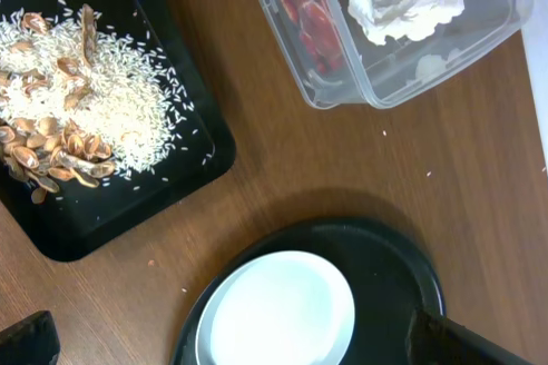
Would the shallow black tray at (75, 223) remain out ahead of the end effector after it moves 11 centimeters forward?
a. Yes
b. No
a. Yes
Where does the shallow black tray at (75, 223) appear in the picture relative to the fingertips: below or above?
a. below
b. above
b. above
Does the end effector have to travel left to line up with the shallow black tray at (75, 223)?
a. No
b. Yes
b. Yes
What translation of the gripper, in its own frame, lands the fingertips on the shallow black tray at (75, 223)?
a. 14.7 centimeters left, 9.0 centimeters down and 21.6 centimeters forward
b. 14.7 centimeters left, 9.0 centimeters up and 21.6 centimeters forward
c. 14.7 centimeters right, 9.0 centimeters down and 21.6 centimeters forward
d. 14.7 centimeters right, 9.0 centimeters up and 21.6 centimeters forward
a. 14.7 centimeters left, 9.0 centimeters down and 21.6 centimeters forward
